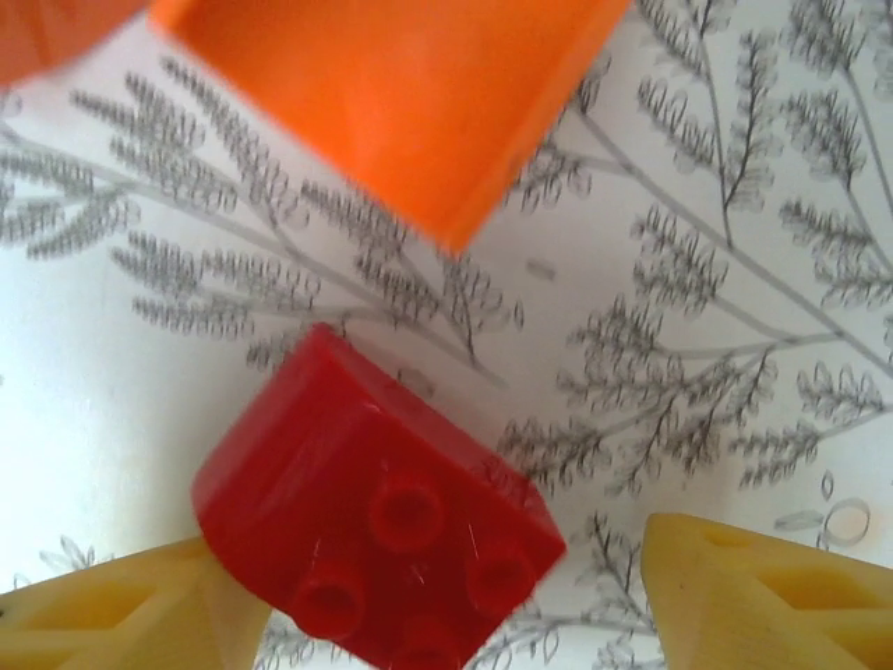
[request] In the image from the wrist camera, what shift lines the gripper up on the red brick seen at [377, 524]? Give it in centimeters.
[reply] 1 centimetre left / 2 centimetres up
